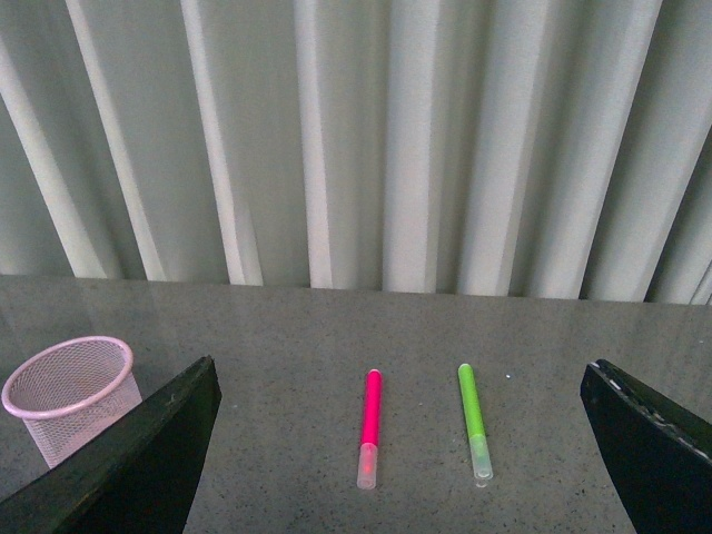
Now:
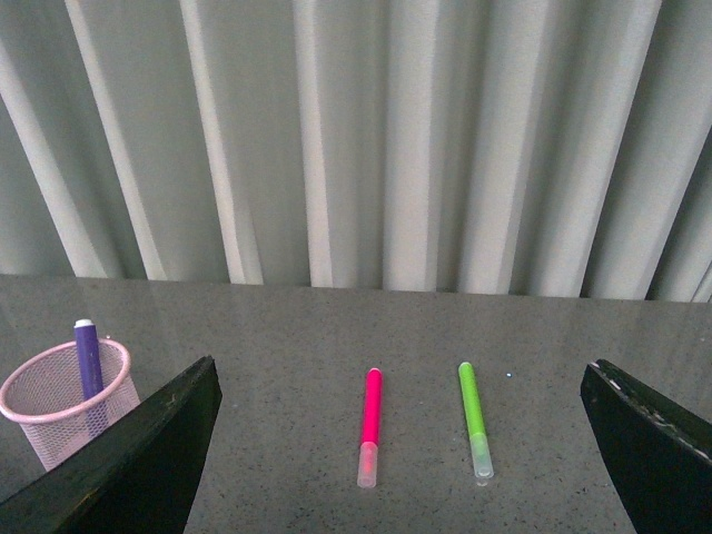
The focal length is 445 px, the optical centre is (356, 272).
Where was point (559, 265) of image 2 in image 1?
[558, 267]
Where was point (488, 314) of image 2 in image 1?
[488, 315]
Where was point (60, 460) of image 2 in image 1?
[62, 457]
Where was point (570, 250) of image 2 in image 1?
[569, 252]
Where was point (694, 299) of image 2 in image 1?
[693, 301]
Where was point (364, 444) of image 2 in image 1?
[364, 445]
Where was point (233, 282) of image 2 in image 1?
[232, 282]
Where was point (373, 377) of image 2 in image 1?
[372, 378]
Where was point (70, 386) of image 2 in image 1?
[72, 384]
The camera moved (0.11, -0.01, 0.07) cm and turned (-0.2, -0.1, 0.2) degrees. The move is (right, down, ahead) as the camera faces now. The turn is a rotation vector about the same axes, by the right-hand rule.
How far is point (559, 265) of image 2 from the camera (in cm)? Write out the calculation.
Same point in image 1: (558, 267)
Lens distortion: small
With the camera's turn undone = (558, 267) rotated by (0.2, 0.1, -0.2) degrees = (559, 265)
Shift in x = 559 − 559 = 0 px, too small to triangulate
Depth ≈ 60.7 cm
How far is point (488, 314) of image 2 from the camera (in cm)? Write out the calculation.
Same point in image 1: (488, 315)
Lens distortion: small
With the camera's turn undone = (488, 315) rotated by (0.2, 0.1, -0.2) degrees = (489, 313)
Shift in x = 489 − 488 = 1 px, too small to triangulate
Depth ≈ 59.5 cm
